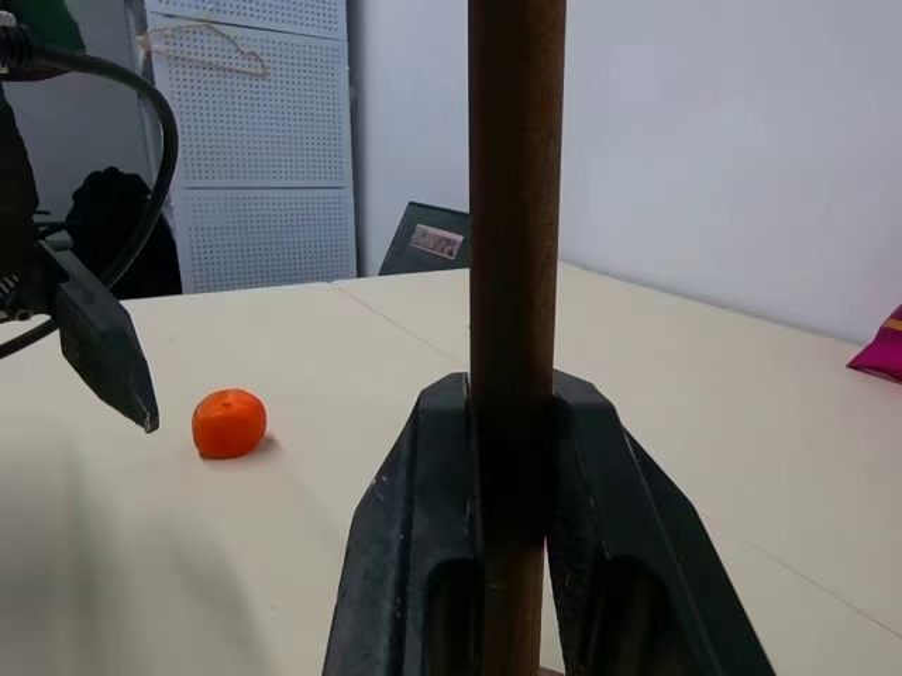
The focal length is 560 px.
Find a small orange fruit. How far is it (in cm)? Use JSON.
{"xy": [230, 418], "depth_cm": 31.3}
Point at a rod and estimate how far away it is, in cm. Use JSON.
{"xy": [515, 34], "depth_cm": 6.6}
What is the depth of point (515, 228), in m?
0.072
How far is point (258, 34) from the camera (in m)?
1.194
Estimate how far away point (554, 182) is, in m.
0.072
